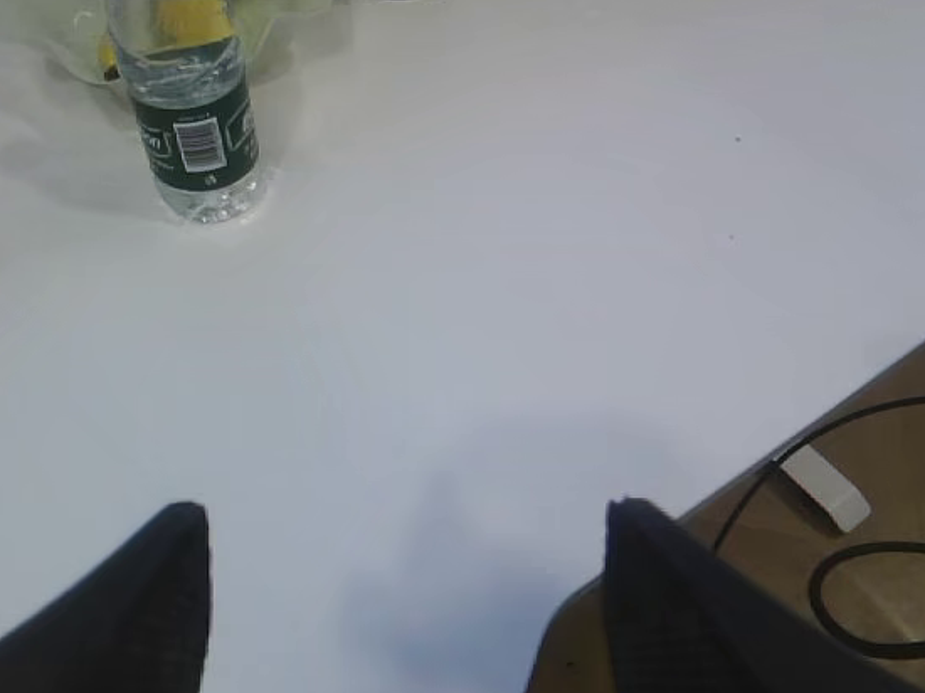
Please find the distance between the bottle at x=177, y=44 and the gripper's fingertips. Answer in inches. Round it.
13 inches.
